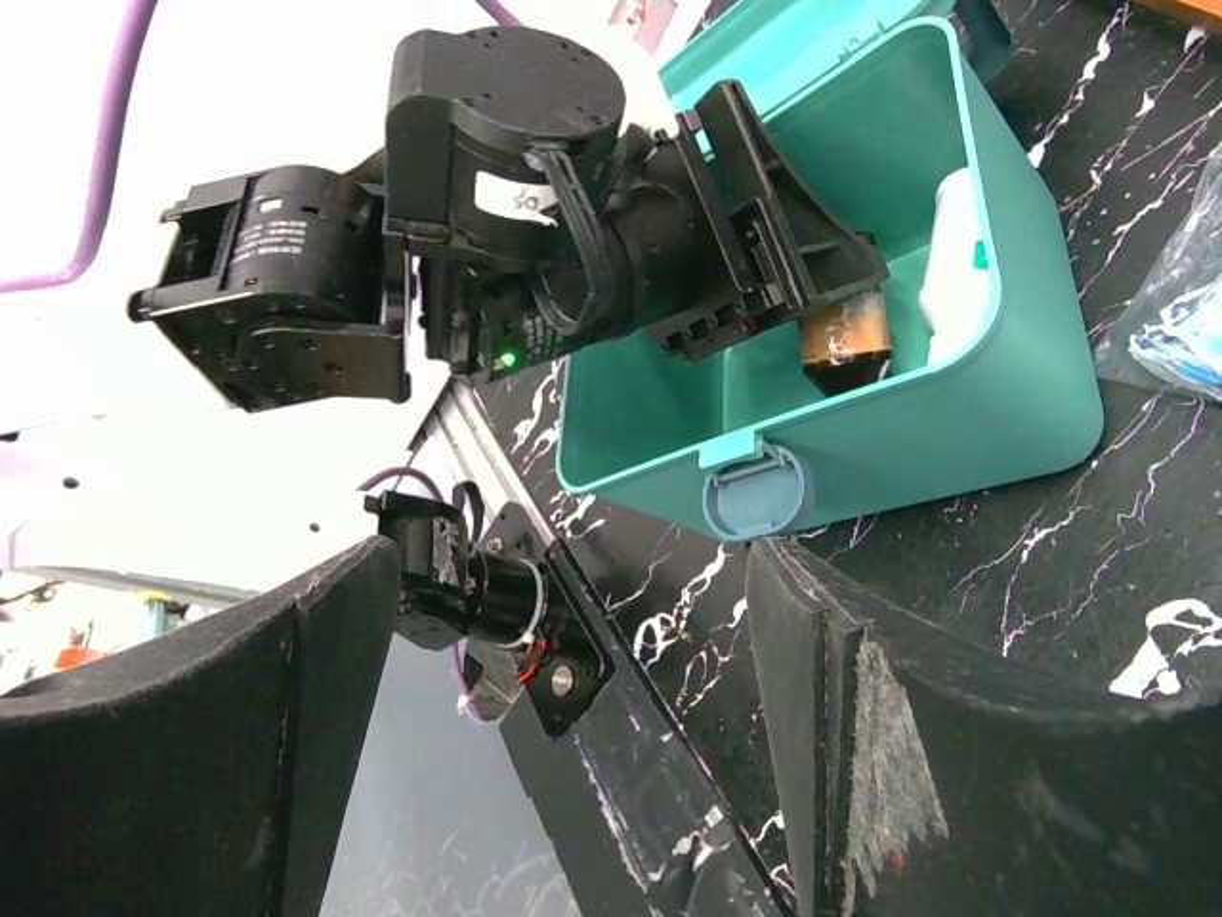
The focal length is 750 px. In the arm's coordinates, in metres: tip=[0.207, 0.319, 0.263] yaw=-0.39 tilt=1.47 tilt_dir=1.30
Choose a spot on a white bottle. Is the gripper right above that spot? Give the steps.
White bottle: pixel (957, 287)
Spot straight below the gripper: (1044, 719)
Gap right in the image: about 0.033 m, ignoring height (the point only appears left of the landing spot because of the viewpoint)
Gap up in the image: about 0.172 m
Image right, in the arm's axes = (cos(yaw), sin(yaw)) = (cos(-0.39), sin(-0.39)) = (0.925, -0.380)
Image up, in the arm's axes = (-sin(yaw), cos(yaw)) = (0.380, 0.925)
Move = gap right * image right + gap up * image up = 0.033 * (0.925, -0.380) + 0.172 * (0.380, 0.925) = (0.096, 0.147) m
New position = tip + move = (0.207, 0.319) + (0.096, 0.147) = (0.303, 0.466) m
Distance to move = sqrt(0.096^2 + 0.147^2) = 0.176 m
Lined up (within 0.02 m)? 0.176 >= 0.02, so no
